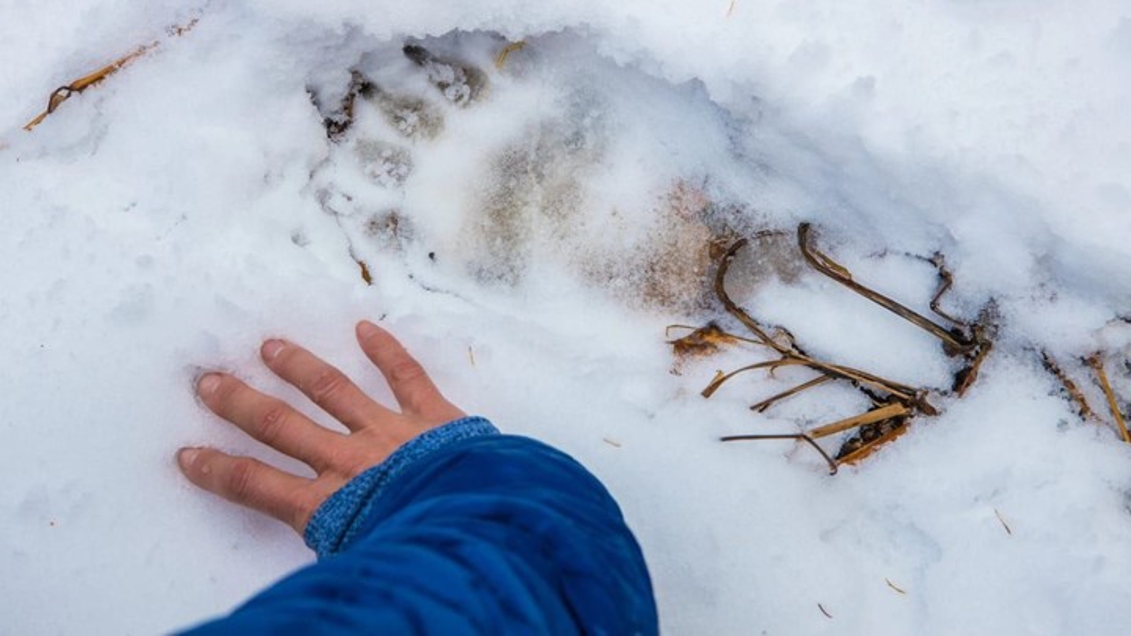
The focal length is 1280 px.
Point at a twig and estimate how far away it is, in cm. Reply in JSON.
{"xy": [102, 74], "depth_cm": 58.5}
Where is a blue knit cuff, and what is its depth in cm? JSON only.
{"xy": [376, 482], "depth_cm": 54.1}
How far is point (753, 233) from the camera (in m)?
0.618
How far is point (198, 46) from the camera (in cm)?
58.7
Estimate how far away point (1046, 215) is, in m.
0.563
